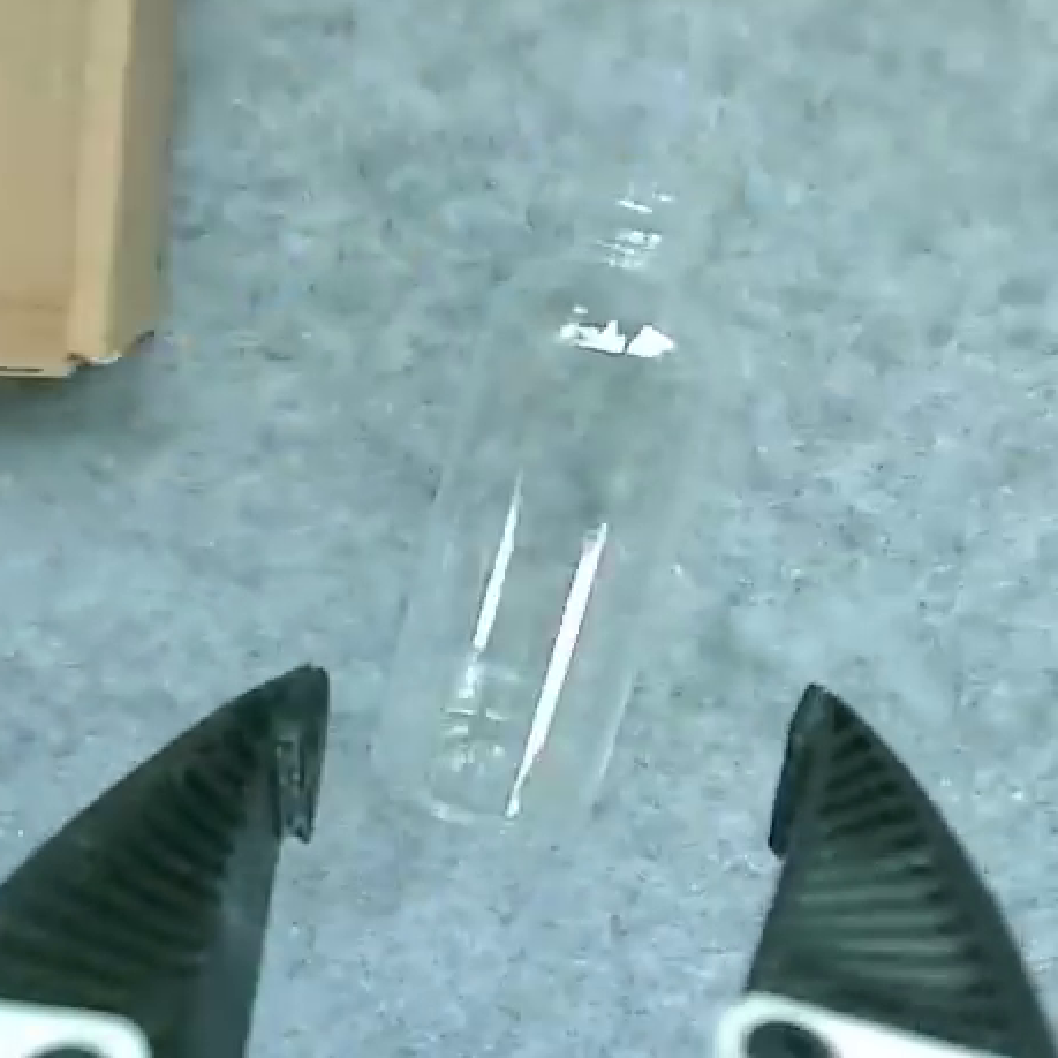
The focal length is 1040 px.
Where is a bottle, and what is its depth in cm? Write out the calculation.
Position in the image: (582, 436)
Endpoints: (470, 821), (650, 192)
Size in pixels = sqrt((650 - 470)^2 + (821 - 192)^2) = 654 px
Actual size ≈ 13.0 cm
Depth = focal length * actual size / size in pixels = 1040 * 13.0 / 654 = 20.7 cm
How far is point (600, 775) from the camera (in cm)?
21.5
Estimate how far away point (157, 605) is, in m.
0.203
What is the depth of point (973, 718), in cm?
21.3
